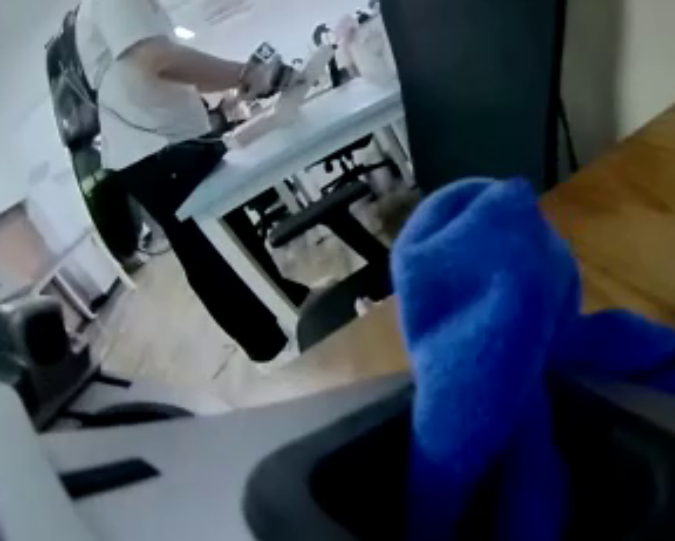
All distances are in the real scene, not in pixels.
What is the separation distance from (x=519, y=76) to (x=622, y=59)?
0.146 m

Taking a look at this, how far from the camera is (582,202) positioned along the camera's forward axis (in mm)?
202

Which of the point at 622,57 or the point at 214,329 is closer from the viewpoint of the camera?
the point at 622,57

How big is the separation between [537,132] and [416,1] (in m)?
0.366

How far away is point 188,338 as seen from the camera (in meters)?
2.346

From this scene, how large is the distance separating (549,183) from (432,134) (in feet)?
1.018

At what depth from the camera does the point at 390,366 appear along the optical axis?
0.693ft

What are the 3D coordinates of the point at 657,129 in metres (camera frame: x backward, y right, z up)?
(-0.199, 0.265, 0.114)

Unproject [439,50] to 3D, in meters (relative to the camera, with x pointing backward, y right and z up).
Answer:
(-0.493, 0.142, 0.358)

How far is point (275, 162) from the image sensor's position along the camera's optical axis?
3.111 ft

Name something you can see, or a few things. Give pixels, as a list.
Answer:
- cloth [491, 289]
- person [132, 87]

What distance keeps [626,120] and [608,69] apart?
81mm

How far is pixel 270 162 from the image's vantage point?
948 mm

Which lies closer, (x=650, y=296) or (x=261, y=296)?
(x=650, y=296)

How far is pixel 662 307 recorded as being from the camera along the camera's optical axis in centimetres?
12.0

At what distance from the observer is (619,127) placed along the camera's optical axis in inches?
14.06

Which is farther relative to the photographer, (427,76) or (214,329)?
(214,329)

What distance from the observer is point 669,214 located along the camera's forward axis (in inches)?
5.72
